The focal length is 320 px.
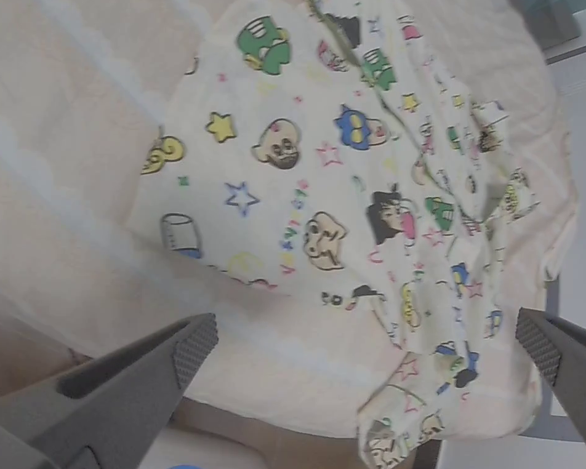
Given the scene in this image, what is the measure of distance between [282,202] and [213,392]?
0.487 ft

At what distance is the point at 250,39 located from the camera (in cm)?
22.5

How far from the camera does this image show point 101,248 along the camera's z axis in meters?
0.174

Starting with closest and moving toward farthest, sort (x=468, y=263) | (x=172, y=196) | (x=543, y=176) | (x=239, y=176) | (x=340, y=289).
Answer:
(x=172, y=196) → (x=239, y=176) → (x=340, y=289) → (x=468, y=263) → (x=543, y=176)

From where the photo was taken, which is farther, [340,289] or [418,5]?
[418,5]

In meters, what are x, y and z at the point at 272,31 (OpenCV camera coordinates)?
(-0.024, -0.166, 0.233)

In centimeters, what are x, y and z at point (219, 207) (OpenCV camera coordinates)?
(-4.9, -1.7, 21.3)

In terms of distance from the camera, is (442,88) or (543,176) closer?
(442,88)

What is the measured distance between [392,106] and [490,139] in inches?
10.35

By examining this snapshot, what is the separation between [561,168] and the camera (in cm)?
55.0

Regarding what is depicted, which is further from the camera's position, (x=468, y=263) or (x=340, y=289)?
(x=468, y=263)

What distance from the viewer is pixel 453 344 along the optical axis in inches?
11.03

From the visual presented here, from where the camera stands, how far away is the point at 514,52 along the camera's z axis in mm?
590

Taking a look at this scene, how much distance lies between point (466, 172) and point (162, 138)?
1.262 ft

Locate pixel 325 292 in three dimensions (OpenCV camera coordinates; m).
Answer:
(0.024, 0.046, 0.253)

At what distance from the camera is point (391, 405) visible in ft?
0.914

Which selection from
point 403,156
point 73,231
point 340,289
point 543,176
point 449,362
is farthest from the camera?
point 543,176

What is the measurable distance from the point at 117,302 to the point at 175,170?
8.5cm

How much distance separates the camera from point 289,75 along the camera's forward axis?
24.9 centimetres

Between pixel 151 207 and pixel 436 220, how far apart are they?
30.5 cm

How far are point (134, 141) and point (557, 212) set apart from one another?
2.436 feet

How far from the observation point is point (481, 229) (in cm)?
37.9

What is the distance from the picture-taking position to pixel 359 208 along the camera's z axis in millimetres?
284
